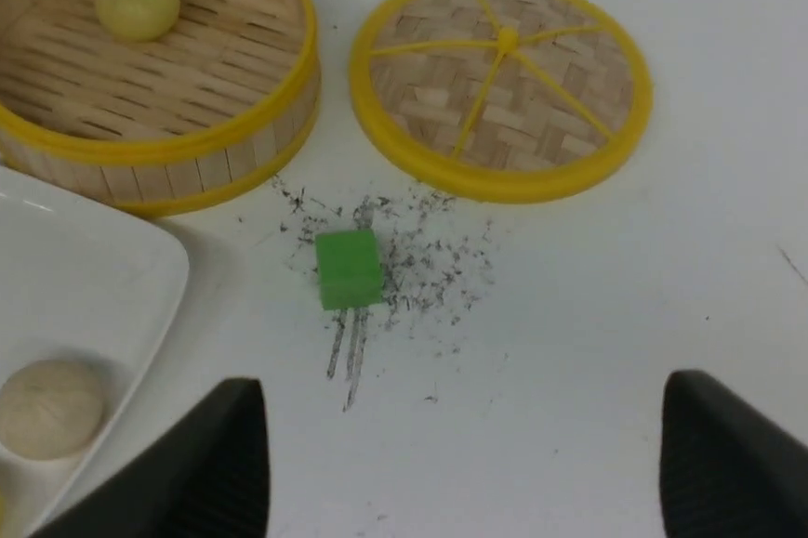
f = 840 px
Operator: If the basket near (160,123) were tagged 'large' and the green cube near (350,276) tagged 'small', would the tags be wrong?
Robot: no
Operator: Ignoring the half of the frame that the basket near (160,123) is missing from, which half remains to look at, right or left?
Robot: left
